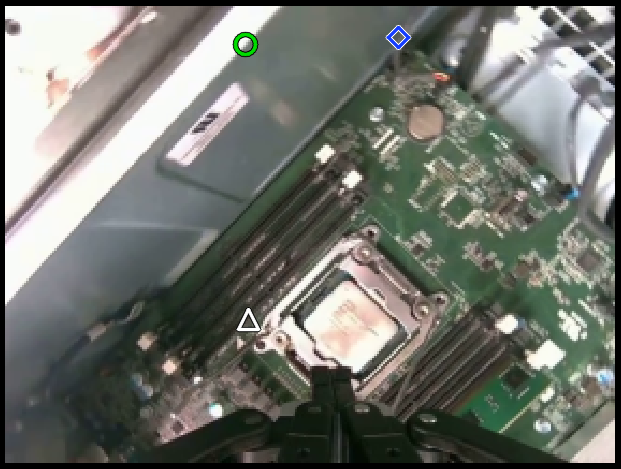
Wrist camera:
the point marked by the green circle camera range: 3.1 in
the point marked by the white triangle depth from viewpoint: 8.9 in
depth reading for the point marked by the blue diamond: 8.0 in
